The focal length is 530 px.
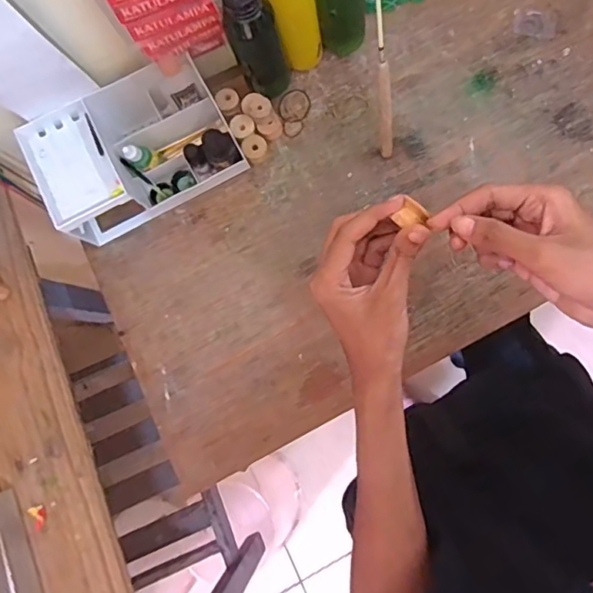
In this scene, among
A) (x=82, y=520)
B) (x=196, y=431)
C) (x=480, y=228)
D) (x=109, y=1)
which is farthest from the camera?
(x=196, y=431)

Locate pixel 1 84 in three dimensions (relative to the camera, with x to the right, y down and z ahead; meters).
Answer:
(-0.304, -0.224, 0.574)

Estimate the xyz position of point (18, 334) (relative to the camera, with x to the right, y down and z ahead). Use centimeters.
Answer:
(-30.9, 3.7, 65.5)

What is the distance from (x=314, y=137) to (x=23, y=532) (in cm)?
55.8

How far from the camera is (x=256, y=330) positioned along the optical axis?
0.704 meters

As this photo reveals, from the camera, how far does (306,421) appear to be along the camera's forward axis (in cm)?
66.6

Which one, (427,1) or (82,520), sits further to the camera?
(427,1)

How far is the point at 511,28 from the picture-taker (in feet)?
2.279

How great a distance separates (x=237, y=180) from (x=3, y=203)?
279 millimetres

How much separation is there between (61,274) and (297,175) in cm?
56.4

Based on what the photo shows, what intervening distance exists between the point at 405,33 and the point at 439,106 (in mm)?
123

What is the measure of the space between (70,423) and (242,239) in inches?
11.27

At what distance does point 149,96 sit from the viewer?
27.90 inches

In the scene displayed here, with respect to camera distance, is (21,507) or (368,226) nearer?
(368,226)

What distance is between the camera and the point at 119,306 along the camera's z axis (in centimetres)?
73.1

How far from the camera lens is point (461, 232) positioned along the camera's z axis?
1.146ft

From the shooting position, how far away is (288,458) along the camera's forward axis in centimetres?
139.5

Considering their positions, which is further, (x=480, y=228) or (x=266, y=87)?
(x=266, y=87)

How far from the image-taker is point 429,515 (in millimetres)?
424

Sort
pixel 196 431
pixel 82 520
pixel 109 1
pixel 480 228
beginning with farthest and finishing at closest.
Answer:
pixel 196 431, pixel 82 520, pixel 109 1, pixel 480 228

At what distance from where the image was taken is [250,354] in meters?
0.701

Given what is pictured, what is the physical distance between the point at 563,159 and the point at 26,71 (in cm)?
65.3

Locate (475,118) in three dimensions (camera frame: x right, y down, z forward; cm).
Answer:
(25.2, -25.1, 70.1)
